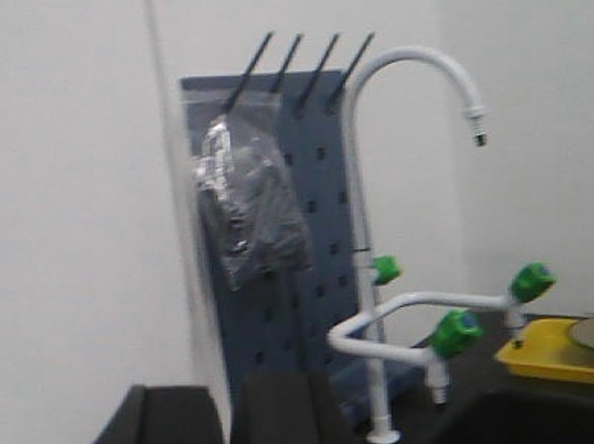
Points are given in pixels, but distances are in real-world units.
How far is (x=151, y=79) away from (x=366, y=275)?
39.7cm

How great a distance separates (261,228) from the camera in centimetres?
98.1

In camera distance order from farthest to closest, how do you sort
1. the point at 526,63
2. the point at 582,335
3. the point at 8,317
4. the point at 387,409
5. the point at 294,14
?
the point at 526,63
the point at 582,335
the point at 294,14
the point at 387,409
the point at 8,317

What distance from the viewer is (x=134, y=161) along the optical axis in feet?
3.02

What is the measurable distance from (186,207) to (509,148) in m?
0.85

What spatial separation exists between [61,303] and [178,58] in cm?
36.2

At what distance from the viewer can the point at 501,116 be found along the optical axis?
1.58m

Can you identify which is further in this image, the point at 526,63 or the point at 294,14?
the point at 526,63

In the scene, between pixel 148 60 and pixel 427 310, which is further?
pixel 427 310

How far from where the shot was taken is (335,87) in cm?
124.4

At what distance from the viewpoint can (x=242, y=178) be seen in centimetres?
99.6

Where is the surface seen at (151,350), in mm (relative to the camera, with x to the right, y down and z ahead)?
(-184, 164, 938)

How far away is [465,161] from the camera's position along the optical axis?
165.7 cm

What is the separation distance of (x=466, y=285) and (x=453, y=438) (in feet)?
2.04

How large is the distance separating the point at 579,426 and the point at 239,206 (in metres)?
0.63

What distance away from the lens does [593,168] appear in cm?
150.0

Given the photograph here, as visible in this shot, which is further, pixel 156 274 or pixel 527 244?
pixel 527 244

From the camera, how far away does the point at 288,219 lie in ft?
3.40

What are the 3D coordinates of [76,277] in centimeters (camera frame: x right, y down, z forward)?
(-25.3, 6.4, 84.4)

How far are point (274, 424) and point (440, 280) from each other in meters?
1.57

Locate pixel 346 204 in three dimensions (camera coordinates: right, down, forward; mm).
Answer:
(83, -29, 1270)

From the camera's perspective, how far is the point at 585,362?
1.28 meters

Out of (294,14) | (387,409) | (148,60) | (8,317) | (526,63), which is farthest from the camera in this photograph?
(526,63)
